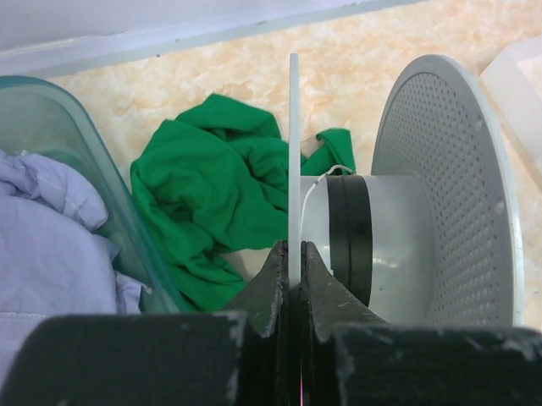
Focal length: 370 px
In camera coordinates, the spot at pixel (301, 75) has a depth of 474 mm.
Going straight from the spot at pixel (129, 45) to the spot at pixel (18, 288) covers 317 mm.
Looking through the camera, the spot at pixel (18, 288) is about 307 mm away.
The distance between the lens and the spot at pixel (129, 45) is 473 mm.
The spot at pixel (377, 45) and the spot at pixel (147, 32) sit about 306 mm from each other.
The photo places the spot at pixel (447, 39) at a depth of 508 mm.
